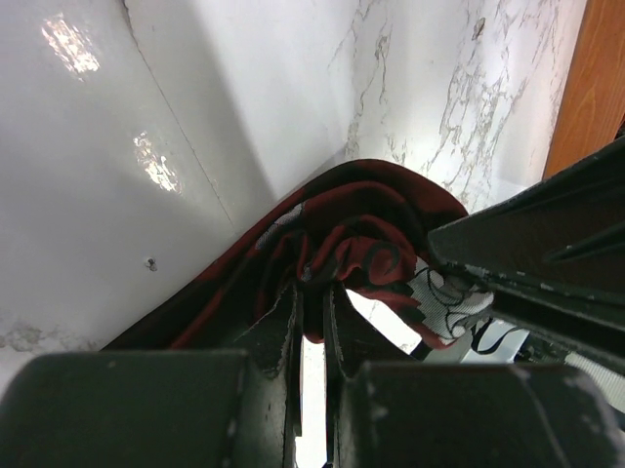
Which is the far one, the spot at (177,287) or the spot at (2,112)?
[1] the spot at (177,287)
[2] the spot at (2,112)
1
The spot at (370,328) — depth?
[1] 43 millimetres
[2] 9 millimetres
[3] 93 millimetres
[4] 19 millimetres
3
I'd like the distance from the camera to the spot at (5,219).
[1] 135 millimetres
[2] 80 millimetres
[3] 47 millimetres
2
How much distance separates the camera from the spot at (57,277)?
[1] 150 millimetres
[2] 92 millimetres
2
